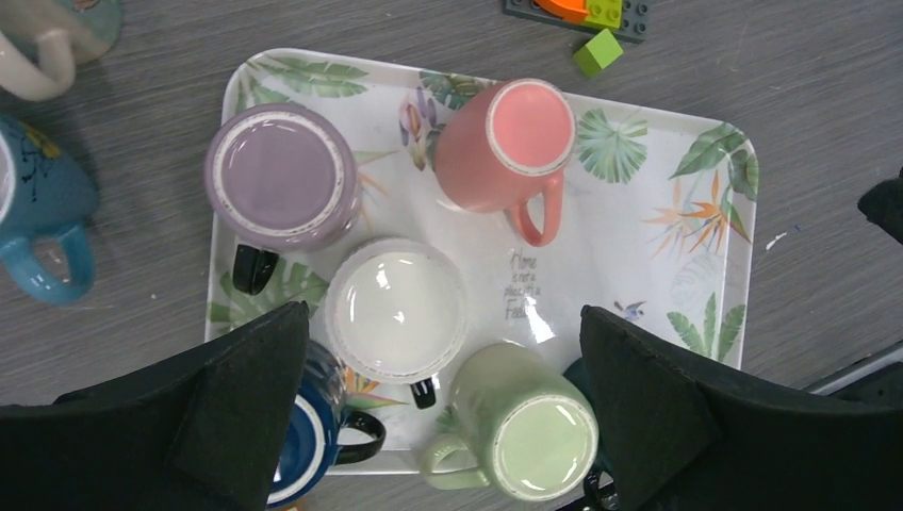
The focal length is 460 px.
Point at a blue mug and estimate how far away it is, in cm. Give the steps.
Location: (48, 192)
Edges: (49, 139), (49, 302)
Apparent size = 302 - 139 = 163 px
Actual size ≈ 9.1 cm
Distance = focal length × actual size / apparent size = 460 × 9.1 / 163 = 25.7 cm
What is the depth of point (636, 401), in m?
0.105
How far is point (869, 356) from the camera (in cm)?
47.1
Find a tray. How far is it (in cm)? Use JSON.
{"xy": [647, 254], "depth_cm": 40.4}
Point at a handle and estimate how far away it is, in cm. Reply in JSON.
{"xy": [29, 274], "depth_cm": 23.4}
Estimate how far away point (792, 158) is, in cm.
44.0
